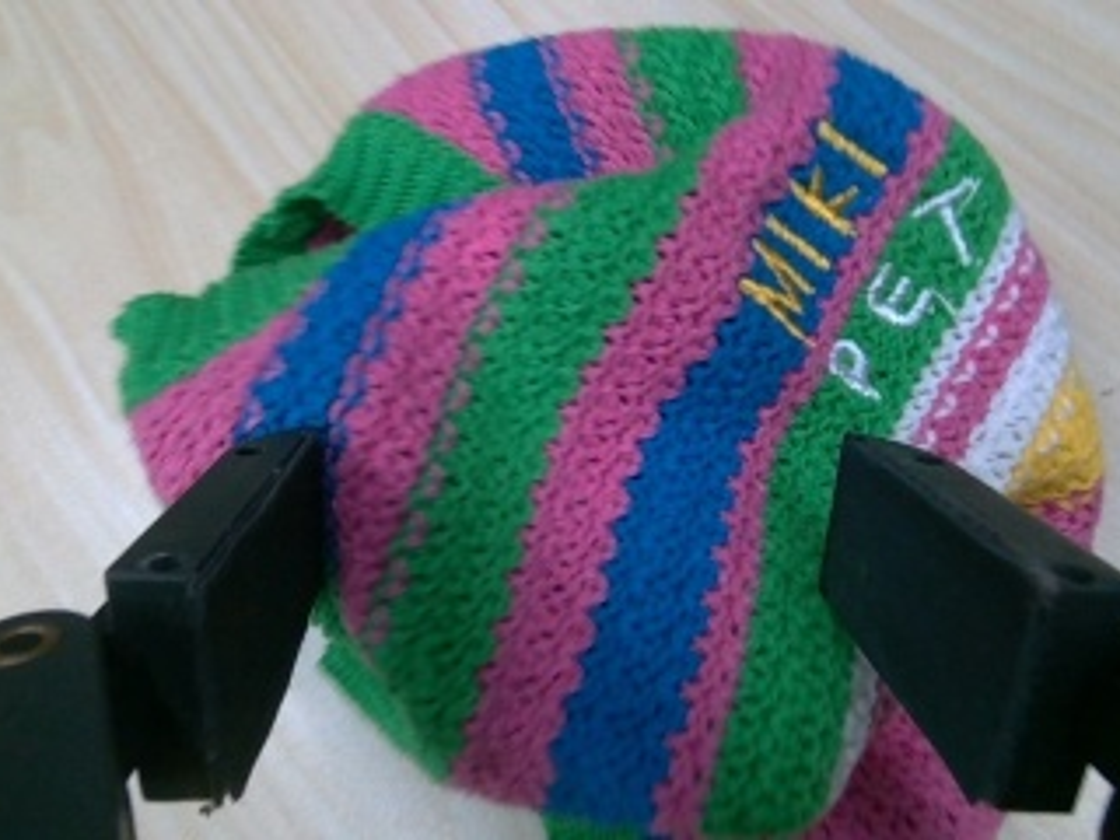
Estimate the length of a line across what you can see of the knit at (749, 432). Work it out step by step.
Actual size ≈ 12.4 cm
Edges: (134, 432), (1097, 432)
Apparent size = 1097 − 134 = 963 px
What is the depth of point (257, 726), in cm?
7.4
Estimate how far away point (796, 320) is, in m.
0.113
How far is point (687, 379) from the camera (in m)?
0.110
